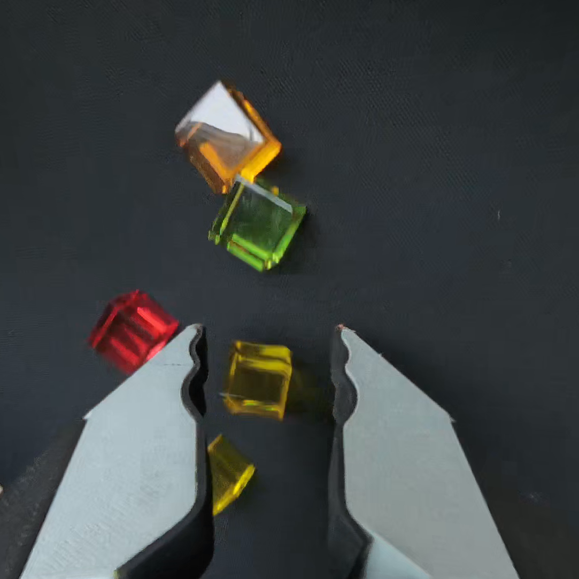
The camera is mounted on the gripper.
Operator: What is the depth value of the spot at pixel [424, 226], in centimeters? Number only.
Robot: 17.1
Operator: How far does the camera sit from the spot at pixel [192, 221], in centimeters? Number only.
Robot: 18.8
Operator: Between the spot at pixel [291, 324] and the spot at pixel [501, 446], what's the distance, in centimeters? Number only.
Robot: 10.0
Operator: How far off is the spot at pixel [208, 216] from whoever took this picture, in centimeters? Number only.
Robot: 18.6
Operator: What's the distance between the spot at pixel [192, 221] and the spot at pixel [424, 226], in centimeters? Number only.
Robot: 9.3
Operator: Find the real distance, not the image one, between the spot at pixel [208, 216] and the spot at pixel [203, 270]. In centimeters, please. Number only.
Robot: 2.2
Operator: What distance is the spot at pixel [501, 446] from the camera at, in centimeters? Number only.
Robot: 17.0
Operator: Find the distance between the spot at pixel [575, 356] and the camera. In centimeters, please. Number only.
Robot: 16.3
